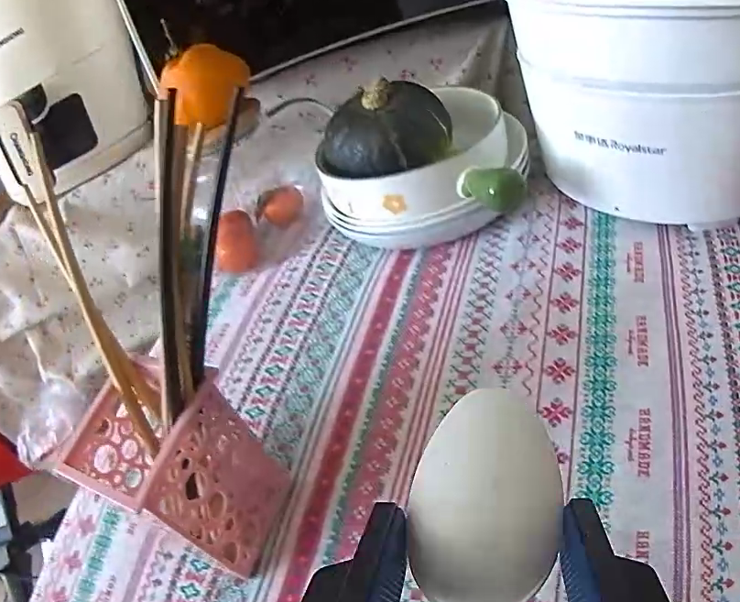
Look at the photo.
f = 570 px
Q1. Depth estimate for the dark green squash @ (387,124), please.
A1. 39.4 cm

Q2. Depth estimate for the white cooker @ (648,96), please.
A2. 29.0 cm

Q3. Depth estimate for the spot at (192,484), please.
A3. 24.7 cm

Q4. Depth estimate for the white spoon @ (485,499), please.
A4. 10.5 cm

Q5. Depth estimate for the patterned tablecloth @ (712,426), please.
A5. 24.6 cm

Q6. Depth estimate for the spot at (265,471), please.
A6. 29.3 cm

